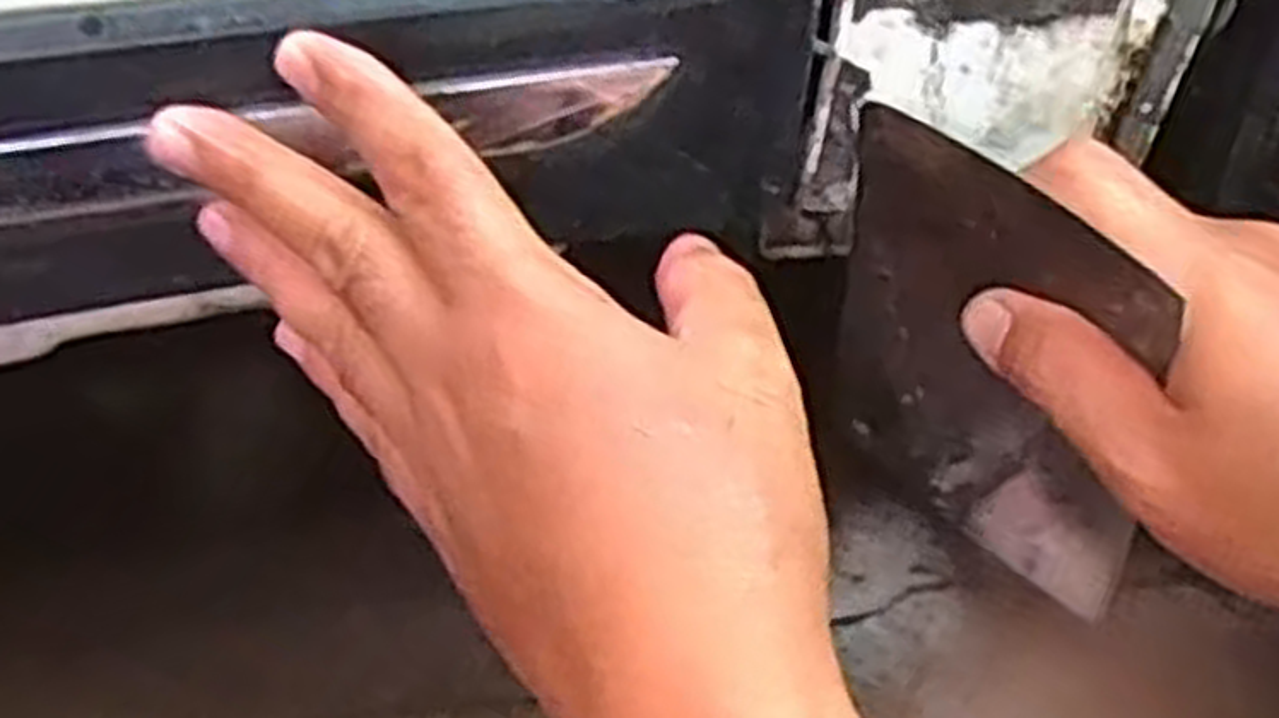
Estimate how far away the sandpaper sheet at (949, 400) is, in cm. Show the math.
Edges: (866, 103), (1097, 618)
True size: about 14.9 cm
Apparent size = sqrt((1097 - 866)^2 + (618 - 103)^2) = 564 px
Focal length: about 1350 px
Depth = focal length * true size / apparent size = 1350 * 14.9 / 564 = 35.7 cm
